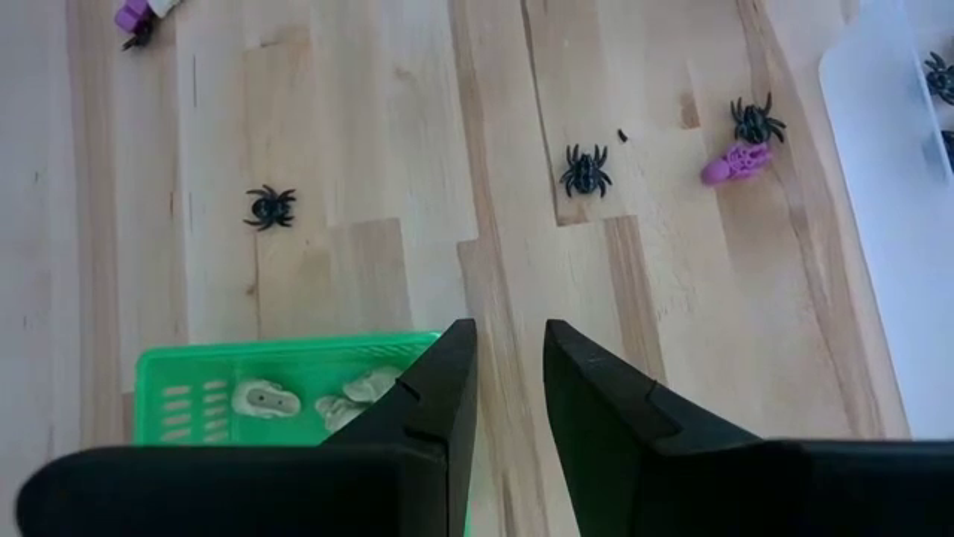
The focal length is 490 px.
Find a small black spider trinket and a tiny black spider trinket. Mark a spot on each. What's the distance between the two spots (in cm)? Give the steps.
Small black spider trinket: at (273, 203), depth ≈ 28.4 cm
Tiny black spider trinket: at (942, 72), depth ≈ 25.3 cm
Offset in the image plane ≈ 37.1 cm
Depth offset = 28.4 - 25.3 = 3.1 cm
Distance = √(offset in the image plane² + depth offset²) = √(37.1² + 3.1²) = 37.2 cm
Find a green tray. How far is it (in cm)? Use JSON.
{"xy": [187, 375], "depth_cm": 24.0}
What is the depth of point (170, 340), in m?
0.281
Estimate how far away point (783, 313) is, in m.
0.248
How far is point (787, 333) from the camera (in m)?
0.247
